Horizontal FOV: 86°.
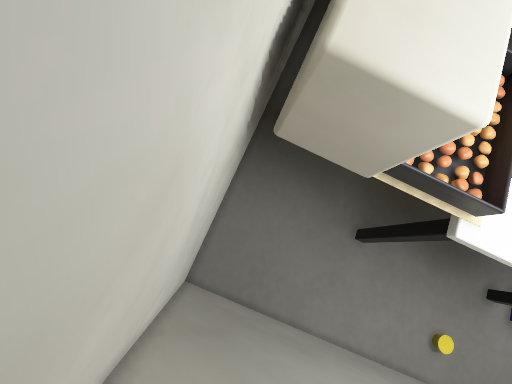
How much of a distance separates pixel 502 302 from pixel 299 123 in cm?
190.2

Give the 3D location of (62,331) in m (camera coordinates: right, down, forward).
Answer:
(-0.115, 0.083, 0.163)

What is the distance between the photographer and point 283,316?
155.7 centimetres

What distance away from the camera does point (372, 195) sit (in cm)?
179.1

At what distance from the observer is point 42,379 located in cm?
16.6

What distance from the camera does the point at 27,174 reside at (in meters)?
0.083

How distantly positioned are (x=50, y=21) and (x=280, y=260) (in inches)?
63.88

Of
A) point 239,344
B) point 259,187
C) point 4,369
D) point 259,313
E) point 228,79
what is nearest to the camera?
point 4,369

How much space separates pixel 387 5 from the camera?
19.18 inches

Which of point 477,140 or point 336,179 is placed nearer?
point 477,140

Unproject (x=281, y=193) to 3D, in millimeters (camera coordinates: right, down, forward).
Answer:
(158, 9, 1697)

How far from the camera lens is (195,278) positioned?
4.998ft

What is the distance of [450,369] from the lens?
1648 mm

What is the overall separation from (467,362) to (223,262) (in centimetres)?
161.4

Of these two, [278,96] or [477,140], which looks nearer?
[477,140]

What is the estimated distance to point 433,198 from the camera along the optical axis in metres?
0.987

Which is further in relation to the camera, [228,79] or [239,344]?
[239,344]

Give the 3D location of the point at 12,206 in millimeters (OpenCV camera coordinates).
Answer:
(-74, 4, 83)

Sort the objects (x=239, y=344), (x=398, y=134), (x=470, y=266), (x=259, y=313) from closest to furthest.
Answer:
(x=398, y=134), (x=239, y=344), (x=259, y=313), (x=470, y=266)

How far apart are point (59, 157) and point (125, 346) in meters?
0.456

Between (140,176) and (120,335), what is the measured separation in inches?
11.18

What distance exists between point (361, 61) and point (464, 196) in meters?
0.694

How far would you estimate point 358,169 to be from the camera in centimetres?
81.3
